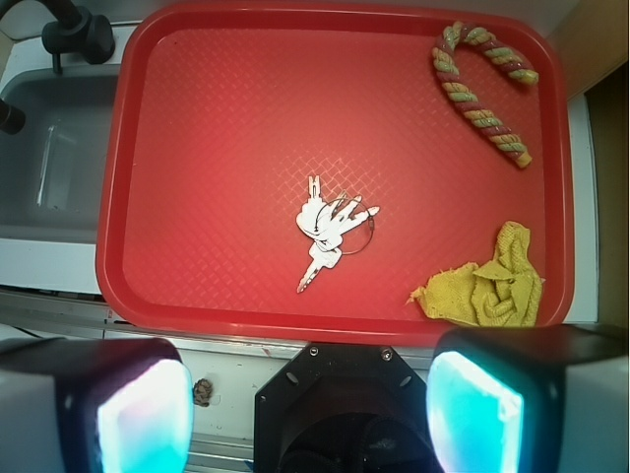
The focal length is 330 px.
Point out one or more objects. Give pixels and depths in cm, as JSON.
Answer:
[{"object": "keys", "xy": [330, 229], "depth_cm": 28.7}]

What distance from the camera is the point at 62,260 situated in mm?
304

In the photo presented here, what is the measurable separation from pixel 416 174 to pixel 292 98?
0.444ft

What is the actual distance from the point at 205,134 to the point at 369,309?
22.1 centimetres

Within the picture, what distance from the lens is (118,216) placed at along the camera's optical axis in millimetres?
294

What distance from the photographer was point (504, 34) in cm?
28.6

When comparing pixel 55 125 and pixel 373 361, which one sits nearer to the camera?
pixel 373 361

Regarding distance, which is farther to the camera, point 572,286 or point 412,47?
point 412,47

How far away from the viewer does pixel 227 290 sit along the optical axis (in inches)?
11.40

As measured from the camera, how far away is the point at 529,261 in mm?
276

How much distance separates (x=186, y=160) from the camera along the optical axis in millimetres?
303

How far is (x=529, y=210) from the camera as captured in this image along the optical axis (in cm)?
28.1

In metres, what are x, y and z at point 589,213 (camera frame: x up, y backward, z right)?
(0.026, -0.281, 0.271)

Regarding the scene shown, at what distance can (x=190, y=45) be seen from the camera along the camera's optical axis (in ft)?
1.028

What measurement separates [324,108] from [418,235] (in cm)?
14.4

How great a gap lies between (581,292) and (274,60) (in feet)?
1.179

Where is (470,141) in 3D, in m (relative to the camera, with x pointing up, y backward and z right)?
(0.091, -0.290, 0.156)
